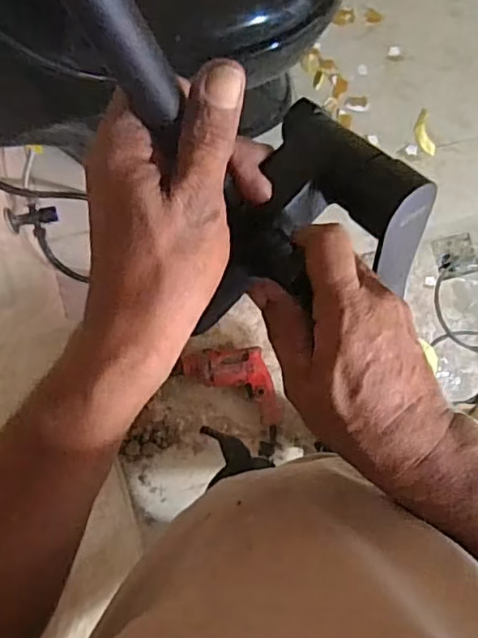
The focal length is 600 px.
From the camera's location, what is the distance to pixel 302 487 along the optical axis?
0.349 meters

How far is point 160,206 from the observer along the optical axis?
0.283 m

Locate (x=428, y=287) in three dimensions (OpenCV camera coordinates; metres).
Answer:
(0.459, -0.069, 1.402)

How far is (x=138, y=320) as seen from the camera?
287 millimetres

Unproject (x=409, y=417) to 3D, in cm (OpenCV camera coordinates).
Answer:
(9.2, 5.3, 30.6)

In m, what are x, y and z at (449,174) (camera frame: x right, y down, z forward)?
(0.484, -0.319, 1.351)

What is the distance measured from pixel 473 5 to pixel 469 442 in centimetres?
140.8

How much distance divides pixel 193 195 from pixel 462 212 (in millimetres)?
1215

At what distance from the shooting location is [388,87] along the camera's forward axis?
54.23 inches

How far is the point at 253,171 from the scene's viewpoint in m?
0.341

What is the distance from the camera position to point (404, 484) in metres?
0.303

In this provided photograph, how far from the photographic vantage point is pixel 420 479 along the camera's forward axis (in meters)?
0.300

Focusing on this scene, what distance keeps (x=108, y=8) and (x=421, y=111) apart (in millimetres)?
1249

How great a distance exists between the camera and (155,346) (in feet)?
0.955

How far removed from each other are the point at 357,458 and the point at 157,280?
0.461ft

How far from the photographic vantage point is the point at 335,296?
304 millimetres
